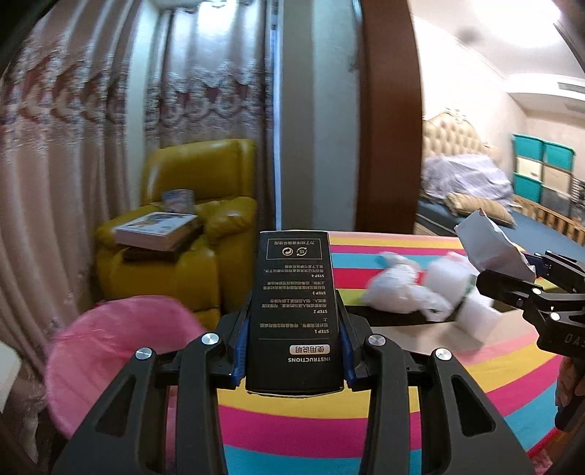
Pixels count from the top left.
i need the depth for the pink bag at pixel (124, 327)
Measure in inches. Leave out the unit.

9.6

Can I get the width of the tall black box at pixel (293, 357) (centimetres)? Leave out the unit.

3.9

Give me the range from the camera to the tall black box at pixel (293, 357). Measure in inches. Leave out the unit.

3.3

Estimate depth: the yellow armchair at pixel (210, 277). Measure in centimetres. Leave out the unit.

88.1

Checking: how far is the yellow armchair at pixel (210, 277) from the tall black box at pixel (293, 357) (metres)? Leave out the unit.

0.876

